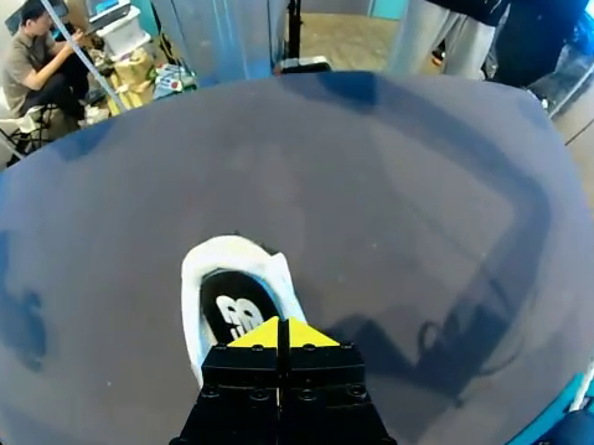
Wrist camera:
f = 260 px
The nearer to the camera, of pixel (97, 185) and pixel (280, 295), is pixel (280, 295).
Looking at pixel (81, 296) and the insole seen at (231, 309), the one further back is pixel (81, 296).
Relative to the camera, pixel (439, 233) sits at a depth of 0.286 m.
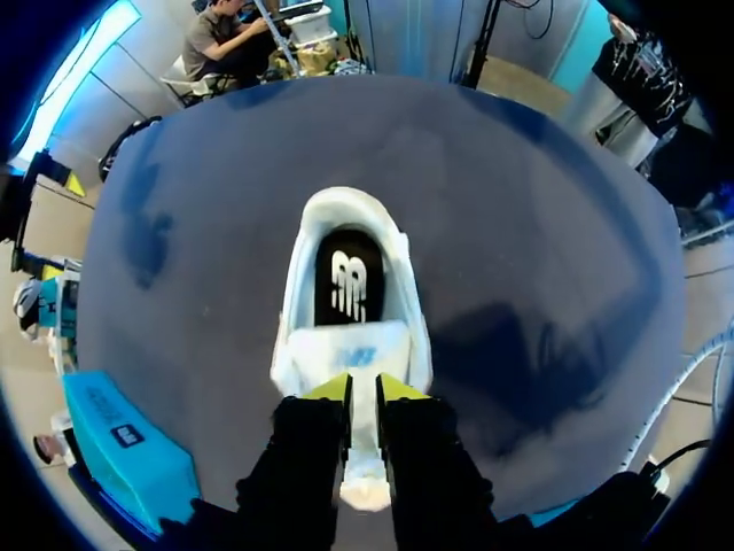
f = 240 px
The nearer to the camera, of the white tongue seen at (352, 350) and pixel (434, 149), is the white tongue seen at (352, 350).
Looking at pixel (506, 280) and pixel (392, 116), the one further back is pixel (392, 116).
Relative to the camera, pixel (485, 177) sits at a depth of 0.245 m.
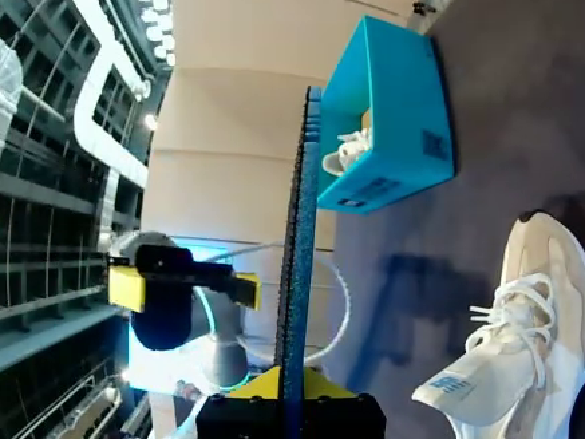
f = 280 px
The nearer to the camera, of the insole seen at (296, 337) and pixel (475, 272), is the insole seen at (296, 337).
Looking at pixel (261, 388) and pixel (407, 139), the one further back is pixel (407, 139).
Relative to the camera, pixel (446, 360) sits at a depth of 0.317 m.
